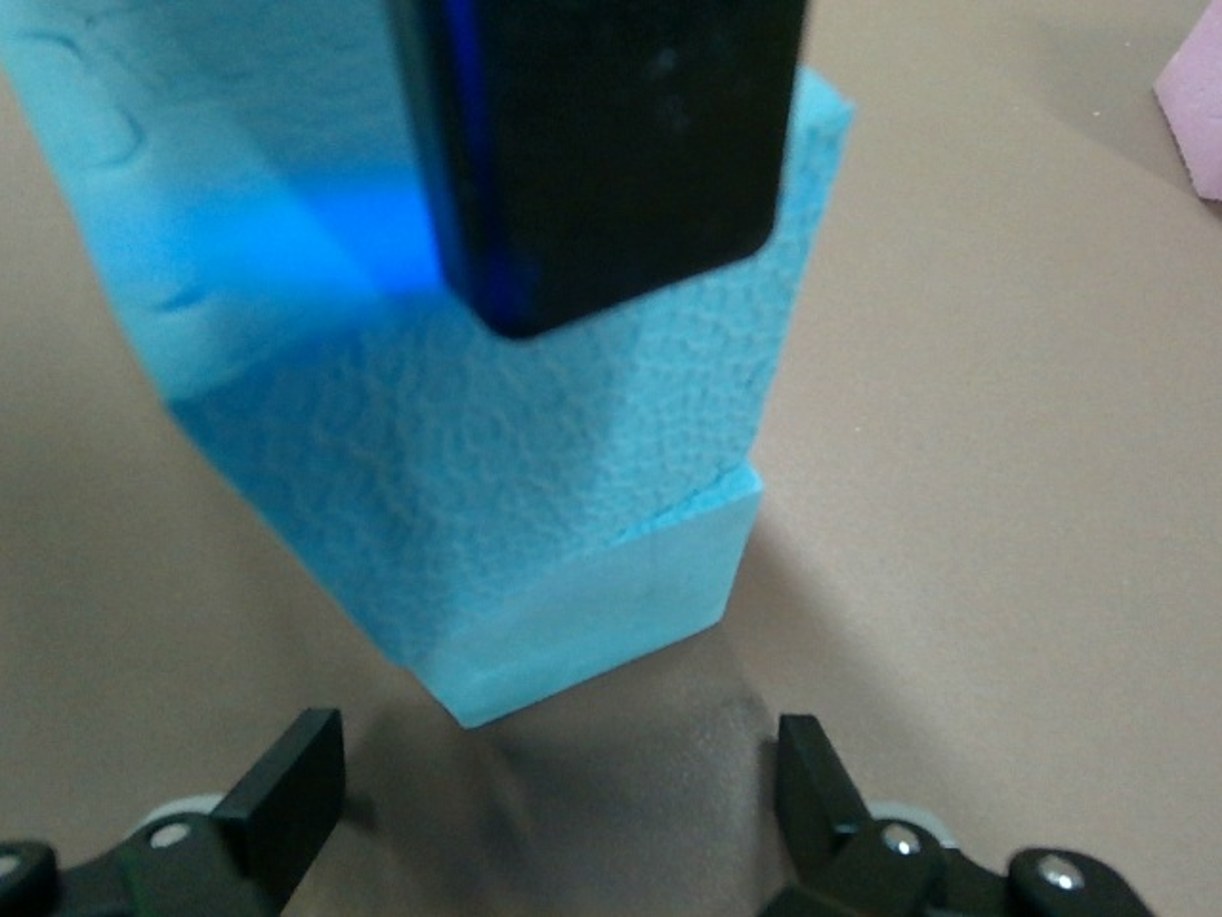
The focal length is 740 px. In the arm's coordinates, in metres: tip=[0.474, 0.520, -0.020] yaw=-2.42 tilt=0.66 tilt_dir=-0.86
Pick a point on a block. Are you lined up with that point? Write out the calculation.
Block: at (1190, 85)
Going straight down, the gripper lands at: (567, 730)
Offset right in the picture ≈ 0.205 m
Offset up in the picture ≈ 0.197 m
Picture right, in the arm's axes = (cos(yaw), sin(yaw)) = (cos(-2.42), sin(-2.42)) = (-0.751, -0.661)
Picture up, in the arm's axes = (-sin(yaw), cos(yaw)) = (0.661, -0.751)
Move = offset right × picture right + offset up × picture up = 0.205 × (-0.751, -0.661) + 0.197 × (0.661, -0.751) = (-0.024, -0.283) m
Target = tip + move = (0.474, 0.520) + (-0.024, -0.283) = (0.450, 0.237) m
Distance to move = √((-0.024)² + (-0.283)²) = 0.284 m
Lined up (within 0.02 m)? 0.284 ≥ 0.02, so no
